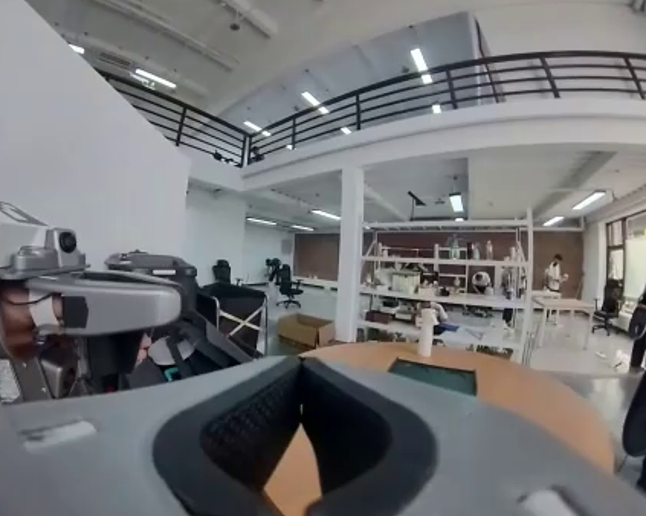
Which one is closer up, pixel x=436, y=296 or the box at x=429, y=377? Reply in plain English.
The box at x=429, y=377.
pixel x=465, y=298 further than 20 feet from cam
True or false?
False.
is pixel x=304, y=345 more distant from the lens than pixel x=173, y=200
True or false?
True.
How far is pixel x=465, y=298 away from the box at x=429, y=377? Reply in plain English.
Roughly 7.2 feet.
